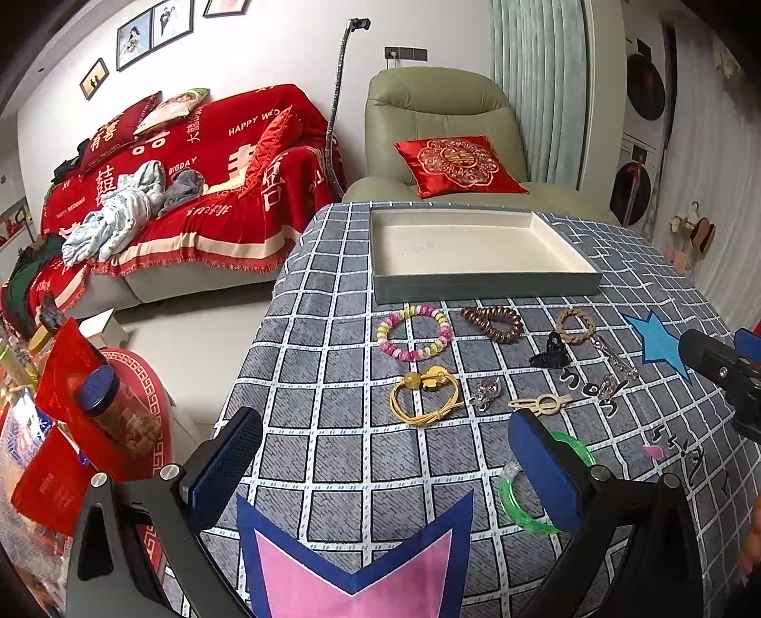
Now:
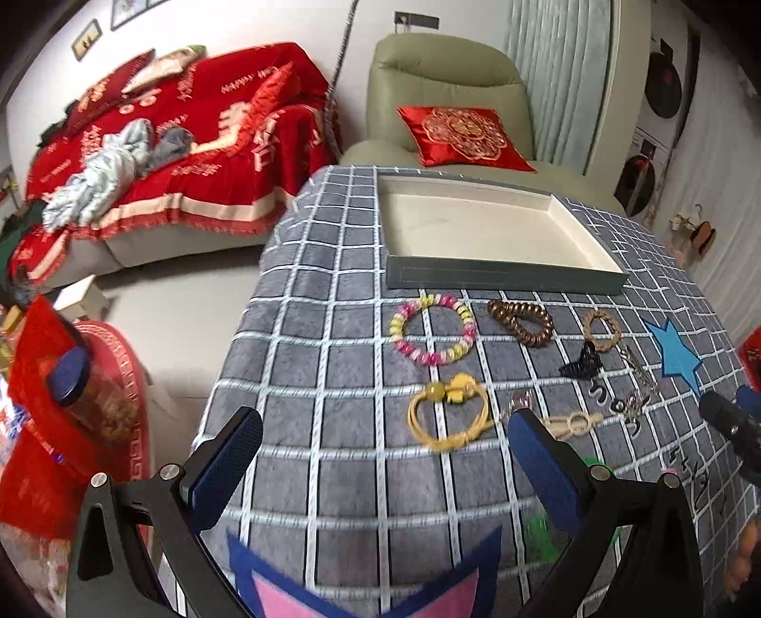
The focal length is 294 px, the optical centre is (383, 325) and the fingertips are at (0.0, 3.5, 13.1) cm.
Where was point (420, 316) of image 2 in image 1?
[404, 324]
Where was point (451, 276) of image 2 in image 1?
[432, 290]
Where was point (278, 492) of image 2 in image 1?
[281, 463]
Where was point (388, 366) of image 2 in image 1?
[375, 363]
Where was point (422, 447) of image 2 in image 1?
[401, 425]
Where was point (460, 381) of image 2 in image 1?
[433, 371]
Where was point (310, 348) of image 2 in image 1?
[313, 353]
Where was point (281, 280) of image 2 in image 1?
[289, 302]
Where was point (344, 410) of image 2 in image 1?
[338, 399]
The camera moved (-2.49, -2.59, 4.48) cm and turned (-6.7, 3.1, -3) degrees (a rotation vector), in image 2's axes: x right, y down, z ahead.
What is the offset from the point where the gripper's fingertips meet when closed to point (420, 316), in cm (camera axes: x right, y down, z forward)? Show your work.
In image 1: (404, 324)
Lens distortion: small
Corrected for the turn = (404, 324) rotated by (6.7, -3.1, 3) degrees = (389, 290)
Disparity in x = 389 - 420 = -31 px
Pixels from centre = 389 - 383 = 6 px
Depth = (focal length · move right - pixels from centre · move ahead) / disparity = (294 · (-2.49) - 6 · 4.48) / (-31) = (-732.06 - 26.88) / (-31) = -758.94 / (-31) = 24.5 cm
Right of the camera = (x - centre x) · depth / focal length = (420 - 383) · 24.5 / 294 = 3.1 cm
Down from the camera = (y - centre y) · depth / focal length = (316 - 325) · 24.5 / 294 = -0.8 cm
From the fingertips = (right, down, depth) - fingertips = (3.1, -0.8, 24.5) - (0.0, 3.5, 13.1) = (3.1, -4.3, 11.4) cm
Between the fingers? no
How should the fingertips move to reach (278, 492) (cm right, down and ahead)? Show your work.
In image 1: (281, 463)
Lens distortion: too large to triangulate
Estimated depth ≈ 14.2 cm
Right of the camera ≈ -6.1 cm
Down from the camera ≈ 9.7 cm
From the fingertips = (right, down, depth) - fingertips = (-6.1, 9.7, 14.2) - (0.0, 3.5, 13.1) = (-6.1, 6.2, 1.1) cm
Between the fingers? no
